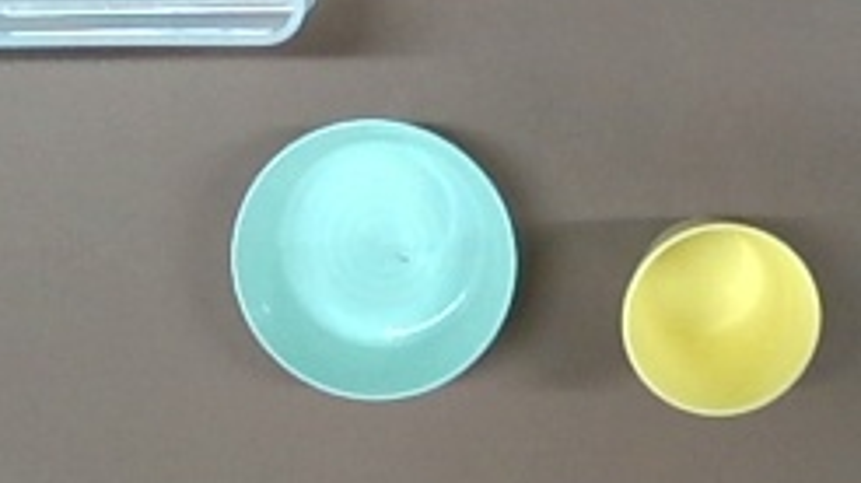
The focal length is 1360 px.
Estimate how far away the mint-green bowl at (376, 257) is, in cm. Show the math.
Actual size ≈ 12.3 cm
Edges: (232, 260), (516, 260)
Size in the image = 516 − 232 = 284 px
Depth = focal length × actual size ÷ size in the image = 1360 × 12.3 ÷ 284 = 58.9 cm
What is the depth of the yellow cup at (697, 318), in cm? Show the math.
Actual size ≈ 8.3 cm
Edges: (624, 318), (820, 318)
Size in the image = 820 − 624 = 196 px
Depth = focal length × actual size ÷ size in the image = 1360 × 8.3 ÷ 196 = 57.6 cm
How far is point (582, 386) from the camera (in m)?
0.62
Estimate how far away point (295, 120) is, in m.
0.60
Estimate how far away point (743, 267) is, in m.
0.58
